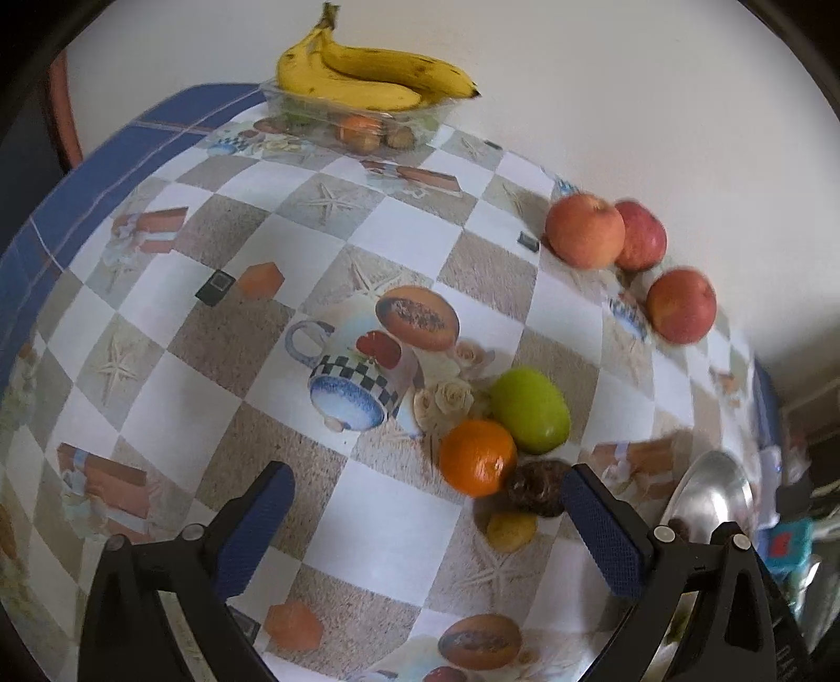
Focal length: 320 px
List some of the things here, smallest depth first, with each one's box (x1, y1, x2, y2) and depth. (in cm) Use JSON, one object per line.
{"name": "small yellow fruit", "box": [487, 512, 537, 553], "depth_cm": 14.0}
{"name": "orange fruit", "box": [439, 420, 517, 497], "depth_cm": 14.2}
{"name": "green apple", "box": [490, 367, 571, 455], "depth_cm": 15.4}
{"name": "red apple", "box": [545, 194, 625, 270], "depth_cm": 21.3}
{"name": "red apple", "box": [646, 268, 717, 345], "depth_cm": 21.9}
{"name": "clear plastic container", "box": [260, 80, 458, 159], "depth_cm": 22.8}
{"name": "red apple", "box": [615, 199, 667, 272], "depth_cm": 24.0}

